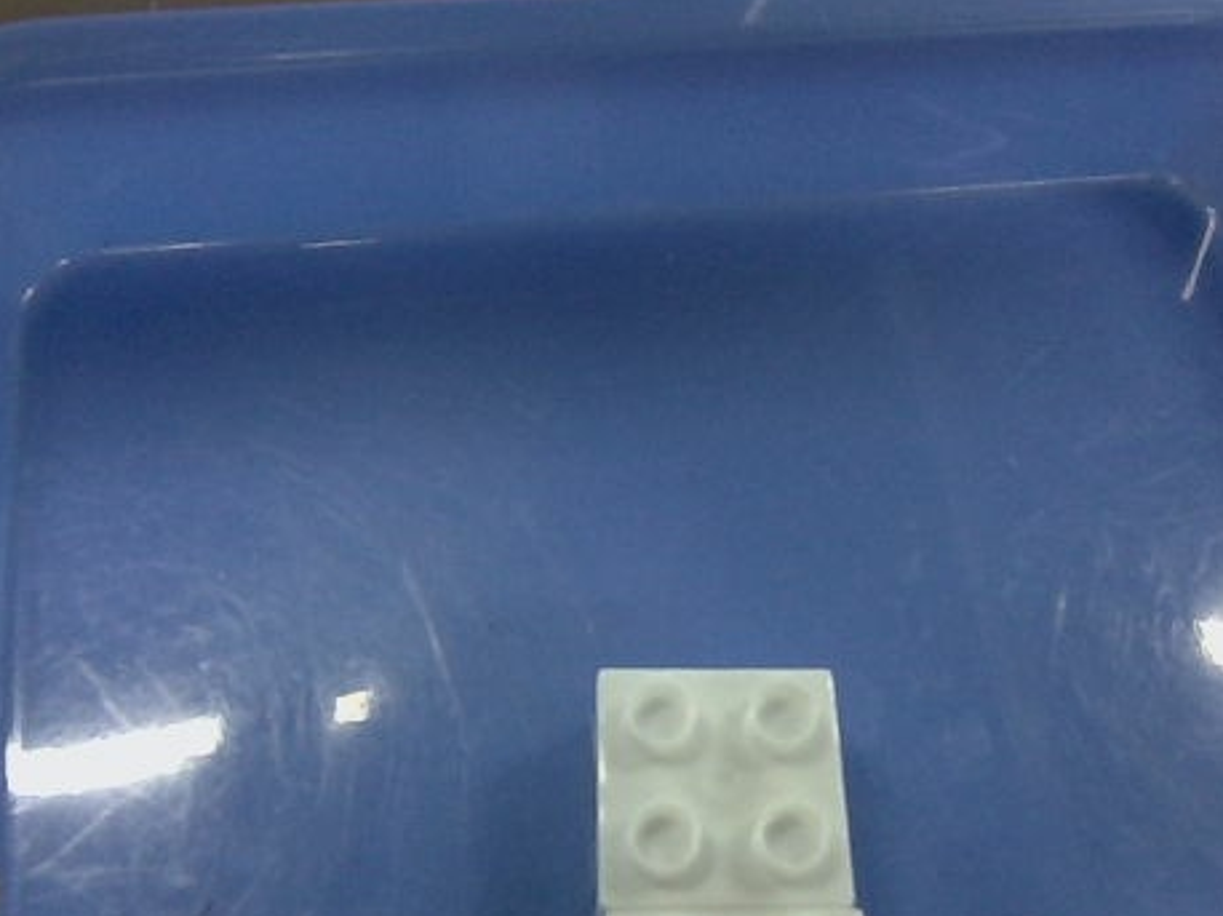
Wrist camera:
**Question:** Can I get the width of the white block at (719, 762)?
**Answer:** About 3.1 centimeters across.

